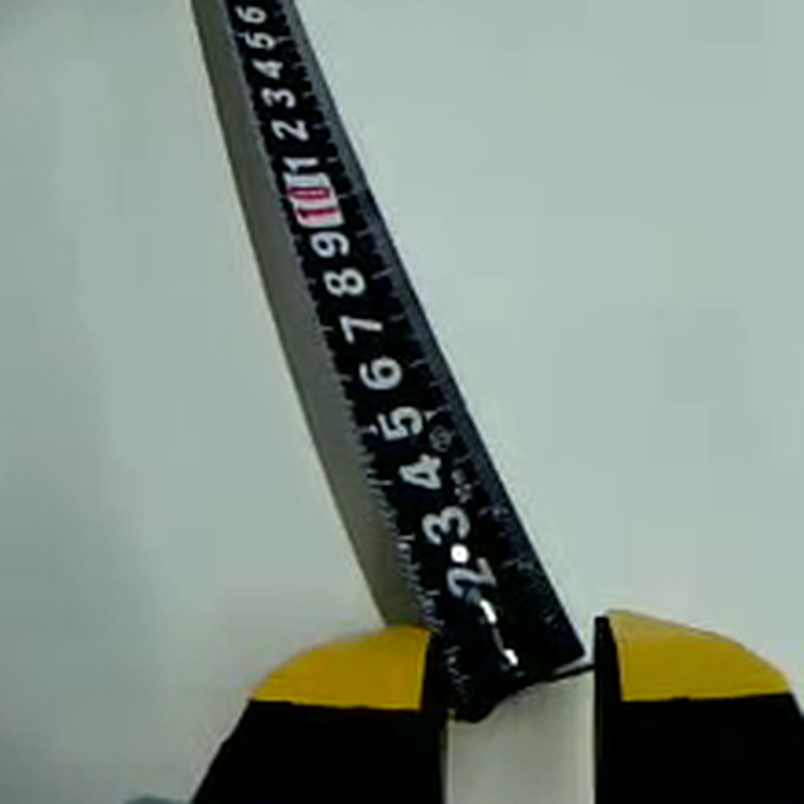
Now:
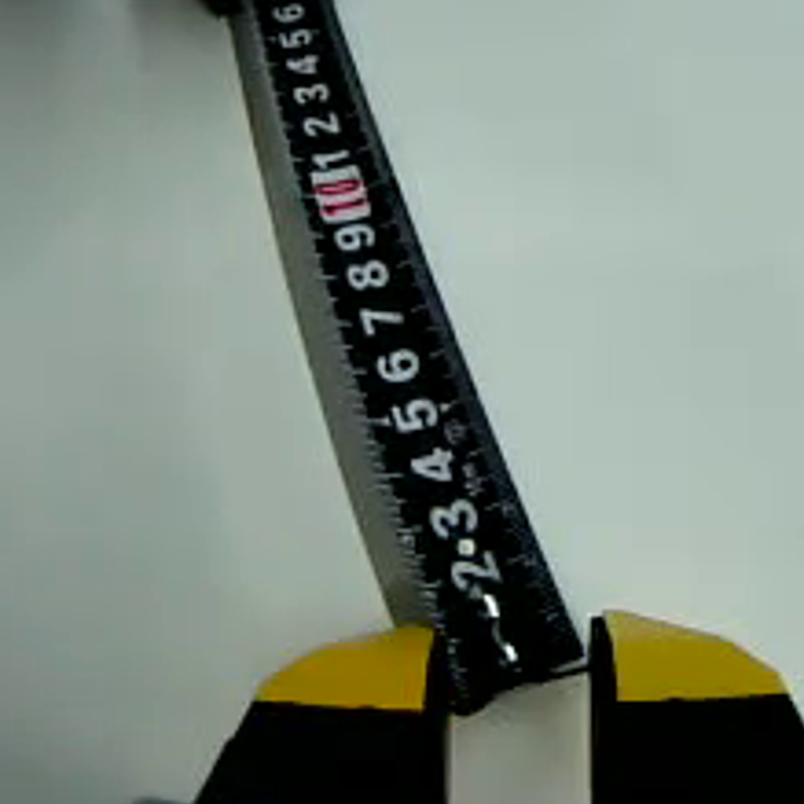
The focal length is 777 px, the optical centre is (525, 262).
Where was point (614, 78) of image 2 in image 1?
out of view
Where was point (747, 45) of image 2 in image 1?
out of view
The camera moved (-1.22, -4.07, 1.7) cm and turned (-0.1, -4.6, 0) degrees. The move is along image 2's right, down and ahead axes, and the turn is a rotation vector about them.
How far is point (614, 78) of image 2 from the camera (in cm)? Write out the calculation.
In image 1: out of view, so can't triangulate
Depth ≈ 20.0 cm
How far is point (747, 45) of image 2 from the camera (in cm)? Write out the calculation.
In image 1: out of view, so can't triangulate
Depth ≈ 21.9 cm
